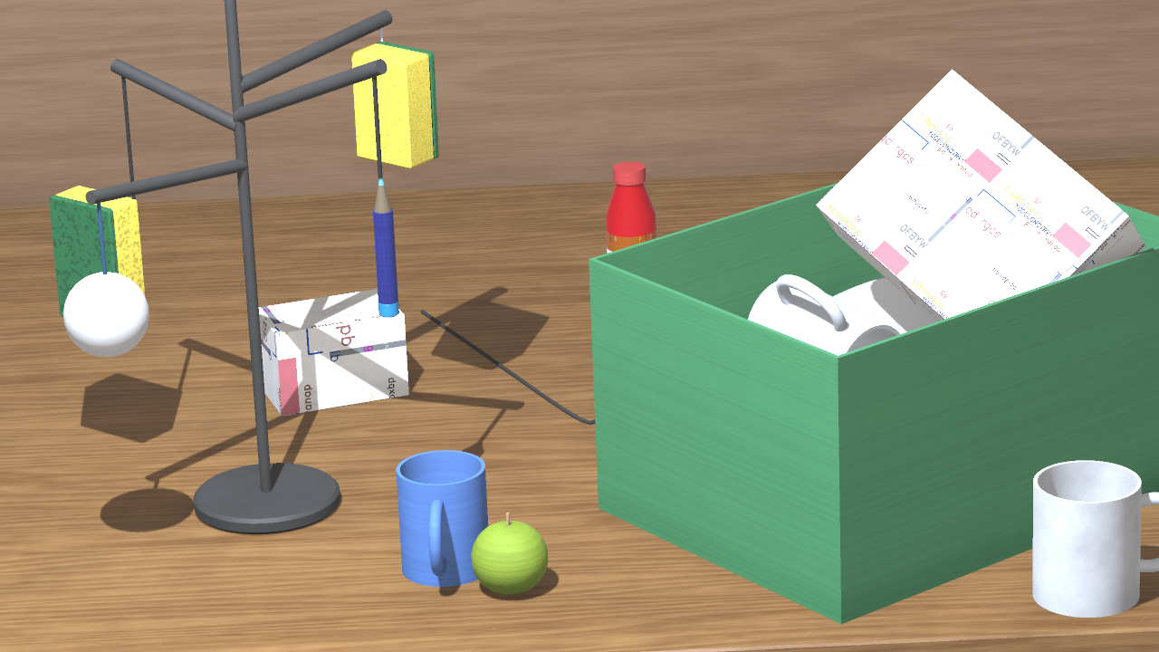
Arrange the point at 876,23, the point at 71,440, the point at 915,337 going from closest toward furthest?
the point at 915,337 < the point at 71,440 < the point at 876,23

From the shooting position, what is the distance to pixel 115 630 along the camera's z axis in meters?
2.92

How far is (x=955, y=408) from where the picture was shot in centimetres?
289.5

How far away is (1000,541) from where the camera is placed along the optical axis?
116.85 inches

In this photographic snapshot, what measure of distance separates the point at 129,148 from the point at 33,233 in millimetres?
725

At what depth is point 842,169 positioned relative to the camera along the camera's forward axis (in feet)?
12.74

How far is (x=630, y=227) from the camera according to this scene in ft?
11.32

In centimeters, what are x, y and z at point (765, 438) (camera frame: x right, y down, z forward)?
(14.4, 8.7, 289.5)

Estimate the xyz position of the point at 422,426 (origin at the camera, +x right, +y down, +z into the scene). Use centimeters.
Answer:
(-13.8, 8.8, 327.9)

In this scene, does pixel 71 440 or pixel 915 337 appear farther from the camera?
pixel 71 440

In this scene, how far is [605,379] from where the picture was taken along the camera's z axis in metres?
3.05

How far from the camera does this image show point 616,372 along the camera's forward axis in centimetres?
303.2

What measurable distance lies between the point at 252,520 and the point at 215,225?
2.543 ft

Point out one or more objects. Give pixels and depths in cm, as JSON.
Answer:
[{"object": "ball", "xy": [106, 314], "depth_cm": 289.5}]

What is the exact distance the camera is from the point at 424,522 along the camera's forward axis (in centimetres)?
295.3

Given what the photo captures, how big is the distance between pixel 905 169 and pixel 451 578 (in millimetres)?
498

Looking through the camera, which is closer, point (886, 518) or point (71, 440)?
point (886, 518)

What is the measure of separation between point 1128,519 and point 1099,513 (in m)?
0.03
